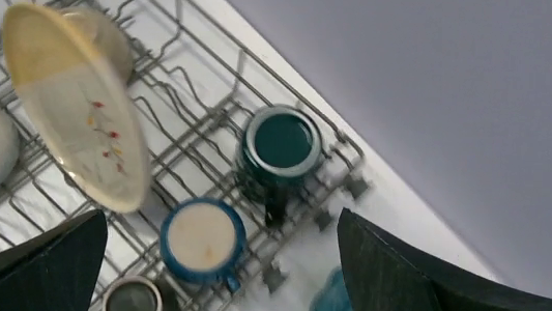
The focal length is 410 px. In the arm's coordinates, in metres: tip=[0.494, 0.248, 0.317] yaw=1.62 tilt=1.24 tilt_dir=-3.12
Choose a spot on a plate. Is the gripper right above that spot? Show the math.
Plate: pixel (68, 88)
Spot straight below the gripper: (210, 282)
Error right in the image ~ -0.129 m
Error up in the image ~ 0.158 m
Image right, in the arm's axes = (cos(yaw), sin(yaw)) = (cos(1.62), sin(1.62)) = (-0.049, 0.999)
Image up, in the arm's axes = (-sin(yaw), cos(yaw)) = (-0.999, -0.049)
Move = error right * image right + error up * image up = -0.129 * (-0.049, 0.999) + 0.158 * (-0.999, -0.049) = (-0.152, -0.137) m
Goal = tip + move = (0.494, 0.248) + (-0.152, -0.137) = (0.342, 0.111) m
Distance to move = sqrt((-0.152)**2 + (-0.137)**2) = 0.205 m
Lined up (within 0.02 m)? 0.205 >= 0.02, so no
